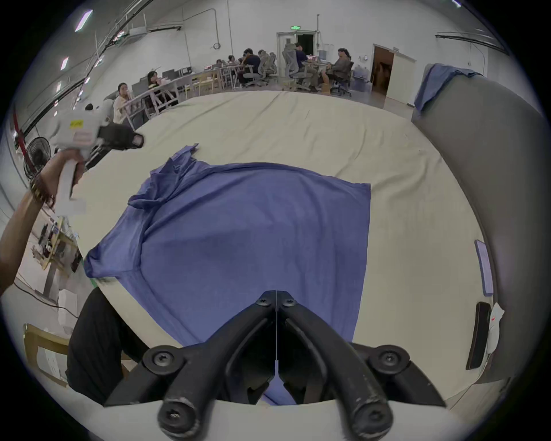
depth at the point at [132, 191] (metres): 0.373
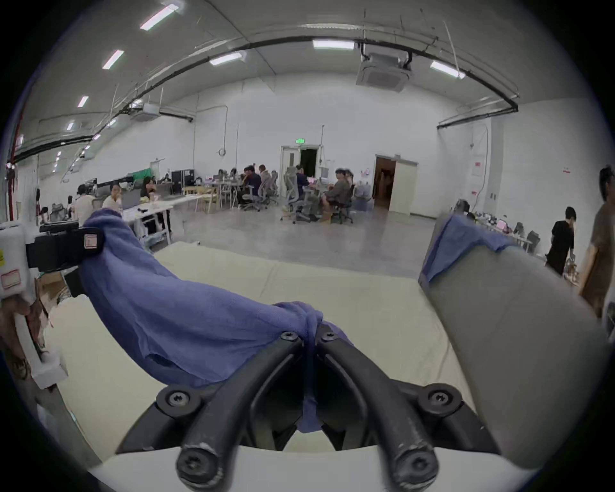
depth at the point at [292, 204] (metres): 3.781
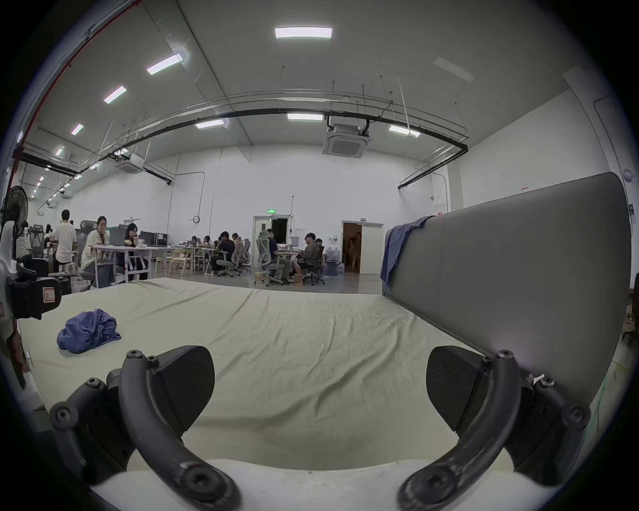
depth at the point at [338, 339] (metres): 0.637
